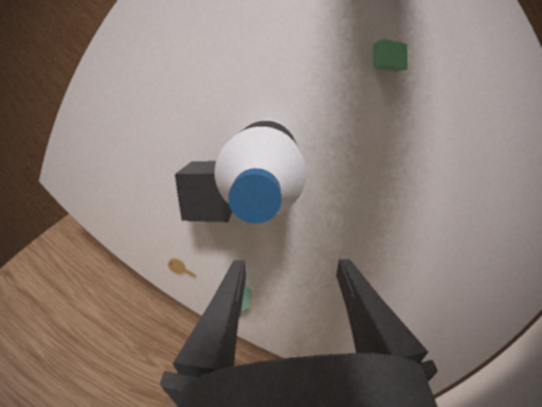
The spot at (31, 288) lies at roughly 311 mm from the camera.
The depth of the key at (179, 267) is 345 mm.
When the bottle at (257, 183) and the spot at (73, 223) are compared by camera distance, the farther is the spot at (73, 223).
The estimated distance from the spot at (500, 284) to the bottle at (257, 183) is 637 mm.
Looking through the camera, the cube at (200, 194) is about 242 mm away.
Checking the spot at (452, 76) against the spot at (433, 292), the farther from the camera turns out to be the spot at (433, 292).
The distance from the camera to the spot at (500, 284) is 372 mm.
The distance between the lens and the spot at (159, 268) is 353 mm.
